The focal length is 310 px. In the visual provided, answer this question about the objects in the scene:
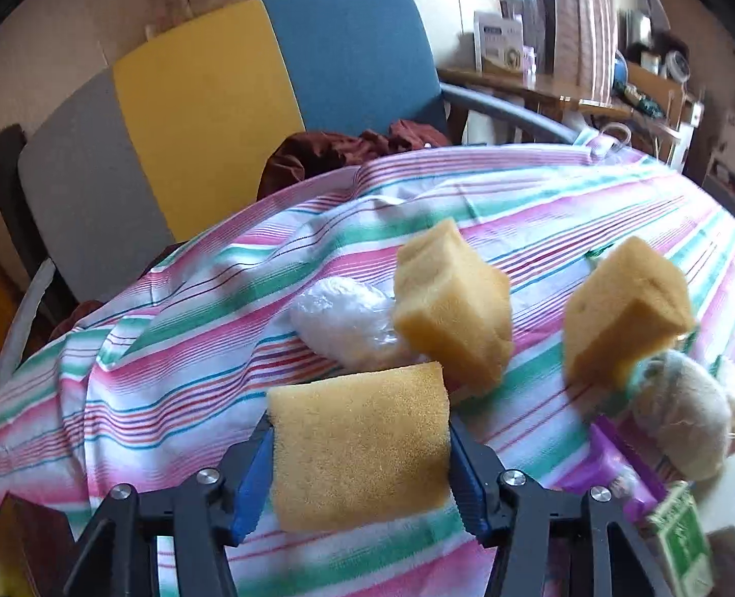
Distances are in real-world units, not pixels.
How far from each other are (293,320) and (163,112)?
0.672 meters

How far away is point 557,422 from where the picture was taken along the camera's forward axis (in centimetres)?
13.1

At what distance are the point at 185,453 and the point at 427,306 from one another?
5.92 inches

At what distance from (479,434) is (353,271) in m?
0.123

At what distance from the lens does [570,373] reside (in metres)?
0.143

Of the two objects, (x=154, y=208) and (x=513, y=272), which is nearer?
(x=513, y=272)

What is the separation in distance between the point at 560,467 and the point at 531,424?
0.093ft

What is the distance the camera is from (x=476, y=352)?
0.119 m

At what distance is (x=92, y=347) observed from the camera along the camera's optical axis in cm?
20.2

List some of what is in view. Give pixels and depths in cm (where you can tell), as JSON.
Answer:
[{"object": "yellow sponge", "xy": [359, 444], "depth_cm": 9.9}, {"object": "striped cloth", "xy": [183, 363], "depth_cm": 18.1}, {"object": "white cloth roll", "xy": [683, 414]}, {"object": "clear plastic bag", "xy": [346, 322]}, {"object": "dark red garment", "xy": [331, 152], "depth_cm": 42.1}]

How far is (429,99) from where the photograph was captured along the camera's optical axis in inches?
26.70

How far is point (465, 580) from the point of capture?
0.087 metres

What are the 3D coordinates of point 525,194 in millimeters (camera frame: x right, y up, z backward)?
(154, 105, -267)

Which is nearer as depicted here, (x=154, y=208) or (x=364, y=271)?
(x=364, y=271)

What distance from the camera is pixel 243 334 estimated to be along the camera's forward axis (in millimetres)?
187

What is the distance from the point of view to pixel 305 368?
166 mm

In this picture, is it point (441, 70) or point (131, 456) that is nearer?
point (131, 456)

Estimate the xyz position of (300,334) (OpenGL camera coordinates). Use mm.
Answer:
(-35, -19, -162)
